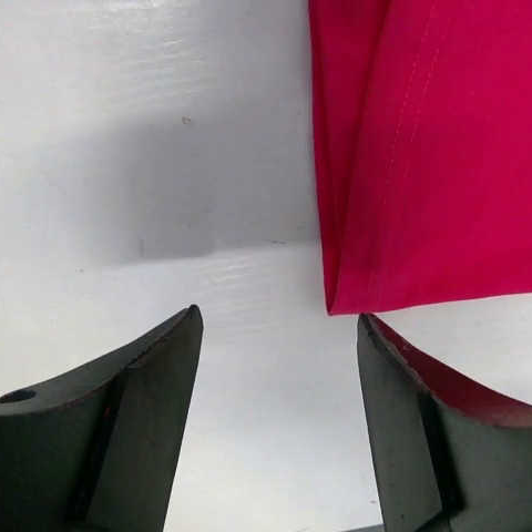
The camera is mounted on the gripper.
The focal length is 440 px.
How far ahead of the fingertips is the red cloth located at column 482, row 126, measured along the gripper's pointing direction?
about 5.8 cm
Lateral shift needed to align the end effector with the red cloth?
right by 7.3 cm
